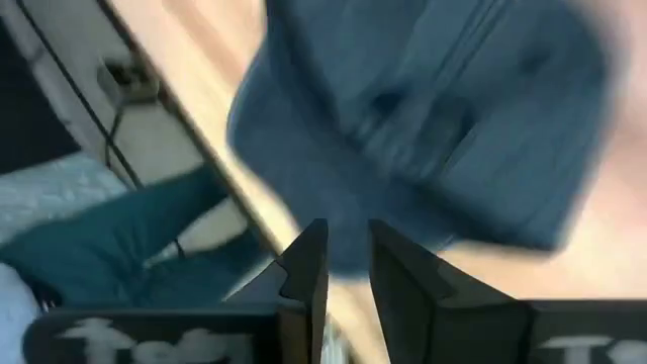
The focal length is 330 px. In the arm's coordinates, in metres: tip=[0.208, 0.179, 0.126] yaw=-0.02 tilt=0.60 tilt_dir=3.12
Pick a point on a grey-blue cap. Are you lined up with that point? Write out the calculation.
Grey-blue cap: at (425, 120)
Spot straight below the gripper: (452, 155)
Error right in the image: about -0.020 m
Error up in the image: about 0.020 m
Image right, in the arm's axes = (cos(yaw), sin(yaw)) = (cos(-0.02), sin(-0.02)) = (1.000, -0.020)
Image up, in the arm's axes = (-sin(yaw), cos(yaw)) = (0.020, 1.000)
Move = error right * image right + error up * image up = -0.020 * (1.000, -0.020) + 0.020 * (0.020, 1.000) = (-0.020, 0.020) m
New position = tip + move = (0.208, 0.179) + (-0.020, 0.020) = (0.188, 0.199) m
Length of the move = sqrt((-0.020)^2 + 0.020^2) = 0.028 m
Lined up (within 0.02 m)? 0.028 >= 0.02, so no
